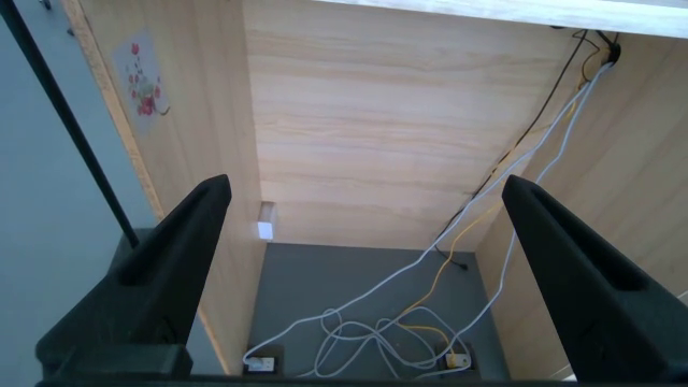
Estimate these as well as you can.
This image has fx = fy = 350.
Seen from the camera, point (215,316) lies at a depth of 0.649 m.
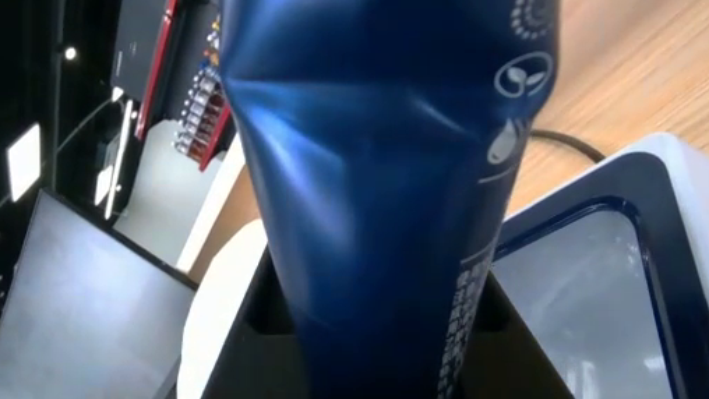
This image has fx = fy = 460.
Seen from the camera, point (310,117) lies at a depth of 0.049 m.
